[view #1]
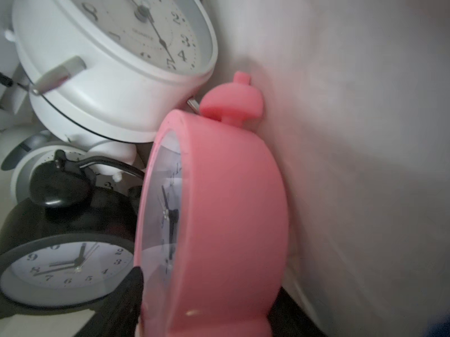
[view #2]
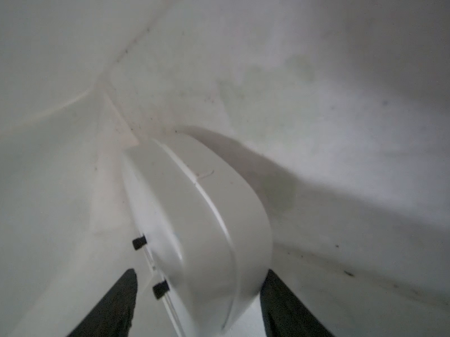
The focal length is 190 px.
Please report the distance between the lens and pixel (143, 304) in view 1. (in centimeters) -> Maybe 8.4 centimeters.
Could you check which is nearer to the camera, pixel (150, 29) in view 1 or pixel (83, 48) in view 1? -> Looks like pixel (83, 48) in view 1.
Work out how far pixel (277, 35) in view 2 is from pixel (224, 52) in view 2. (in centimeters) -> Estimated: 2.1 centimeters.
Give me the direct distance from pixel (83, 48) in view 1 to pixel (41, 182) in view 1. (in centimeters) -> Best guess: 9.5 centimeters.
